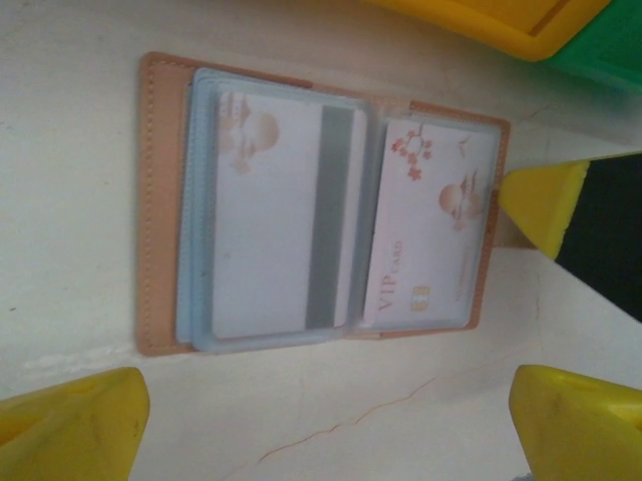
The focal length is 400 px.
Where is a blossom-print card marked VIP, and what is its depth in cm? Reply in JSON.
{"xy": [431, 230], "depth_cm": 17.3}
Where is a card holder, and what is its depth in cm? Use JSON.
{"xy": [161, 200], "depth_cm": 13.3}
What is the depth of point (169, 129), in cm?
12.9
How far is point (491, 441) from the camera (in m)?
0.234
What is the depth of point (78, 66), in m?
0.120
